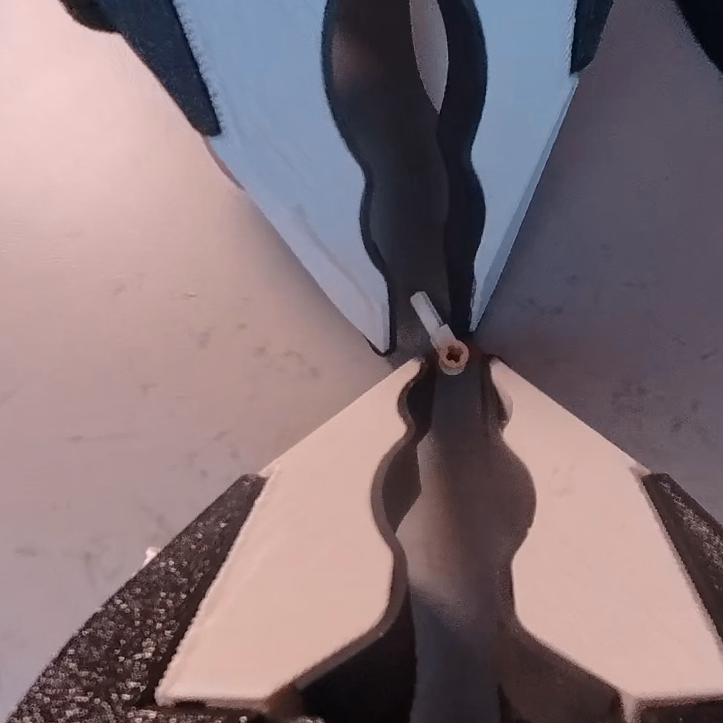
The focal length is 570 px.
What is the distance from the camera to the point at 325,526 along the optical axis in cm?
8.6

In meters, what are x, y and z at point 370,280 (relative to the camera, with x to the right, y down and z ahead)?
(0.004, -0.016, 0.129)

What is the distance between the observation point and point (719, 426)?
0.15 meters

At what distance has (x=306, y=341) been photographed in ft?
0.53

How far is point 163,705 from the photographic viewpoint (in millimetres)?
64

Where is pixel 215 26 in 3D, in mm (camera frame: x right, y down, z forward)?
(-20, -49, 99)

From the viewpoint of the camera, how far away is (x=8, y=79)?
18.0 cm

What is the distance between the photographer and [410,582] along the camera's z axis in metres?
0.14

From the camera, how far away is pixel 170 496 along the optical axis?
0.502 ft

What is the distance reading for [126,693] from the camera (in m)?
0.07

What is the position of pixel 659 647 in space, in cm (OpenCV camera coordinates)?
(3.6, 3.4, 6.0)

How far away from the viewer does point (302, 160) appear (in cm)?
11.3
